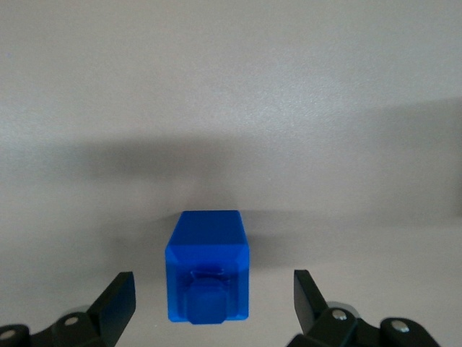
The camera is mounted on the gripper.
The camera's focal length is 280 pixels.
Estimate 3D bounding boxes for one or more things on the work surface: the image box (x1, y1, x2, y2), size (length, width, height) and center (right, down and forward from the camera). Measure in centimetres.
- blue plastic block: [165, 210, 250, 324]; [4.4, 4.4, 8.6]; [-1.4, 5.4, 17.8] cm

